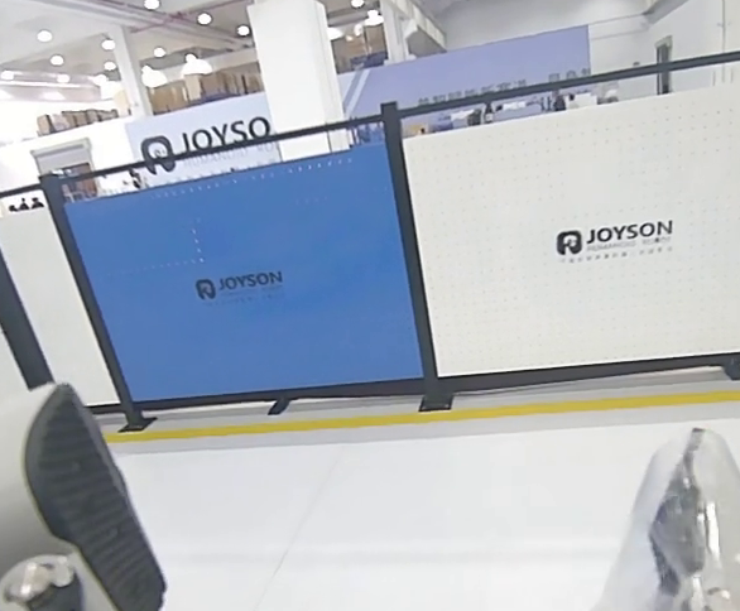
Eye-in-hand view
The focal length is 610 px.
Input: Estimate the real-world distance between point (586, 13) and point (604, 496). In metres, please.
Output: 5.095 metres
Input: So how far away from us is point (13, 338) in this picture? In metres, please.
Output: 0.565 metres
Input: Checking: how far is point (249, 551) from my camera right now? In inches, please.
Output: 69.9 inches
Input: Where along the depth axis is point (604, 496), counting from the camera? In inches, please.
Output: 68.0 inches
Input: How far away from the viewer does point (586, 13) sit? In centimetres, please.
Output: 559.0 centimetres
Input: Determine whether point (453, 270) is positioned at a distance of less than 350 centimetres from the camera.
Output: Yes
